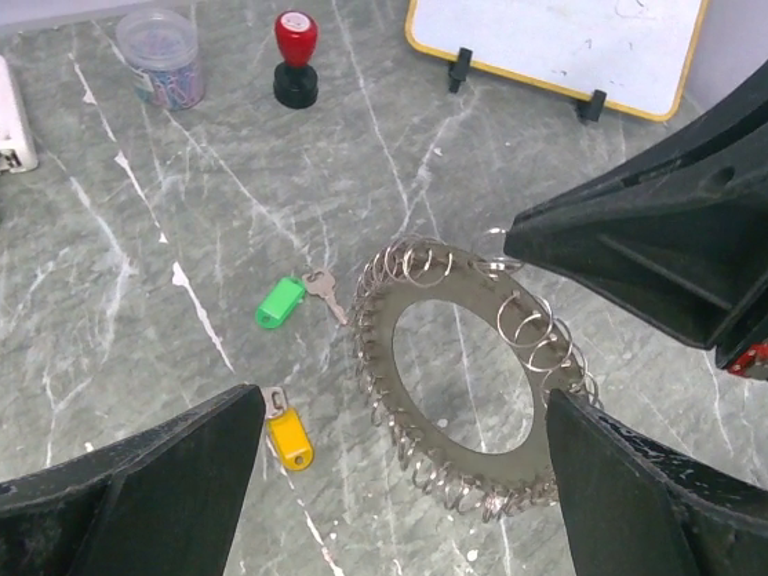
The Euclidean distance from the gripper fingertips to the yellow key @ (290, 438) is 25.0 centimetres.
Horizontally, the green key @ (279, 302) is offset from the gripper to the left.
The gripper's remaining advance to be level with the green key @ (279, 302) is 20.2 centimetres.
